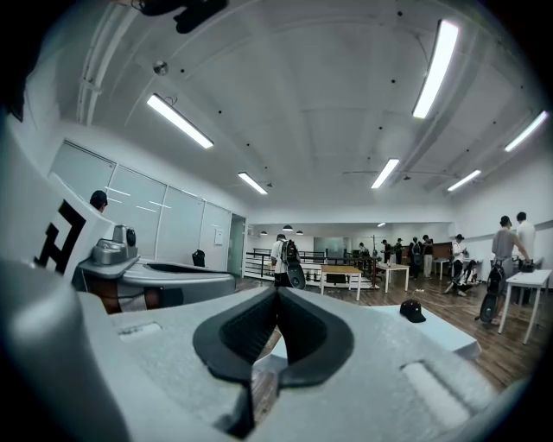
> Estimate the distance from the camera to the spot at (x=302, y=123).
2.28m.
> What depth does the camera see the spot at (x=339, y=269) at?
Maybe 3.21m.
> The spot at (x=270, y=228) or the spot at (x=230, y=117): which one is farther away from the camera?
The spot at (x=270, y=228) is farther.
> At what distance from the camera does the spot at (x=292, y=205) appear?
I'd say 4.83m.
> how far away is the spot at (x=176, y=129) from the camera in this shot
It's 2.08m away.
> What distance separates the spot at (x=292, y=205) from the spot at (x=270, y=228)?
approx 1.98m
